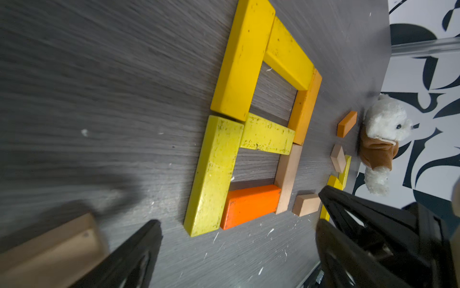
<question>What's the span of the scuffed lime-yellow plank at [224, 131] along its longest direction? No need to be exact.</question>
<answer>4 inches</answer>
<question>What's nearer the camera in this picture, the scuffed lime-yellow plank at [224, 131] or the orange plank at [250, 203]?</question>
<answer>the scuffed lime-yellow plank</answer>
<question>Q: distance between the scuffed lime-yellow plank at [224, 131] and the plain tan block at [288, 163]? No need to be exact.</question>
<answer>5 inches</answer>
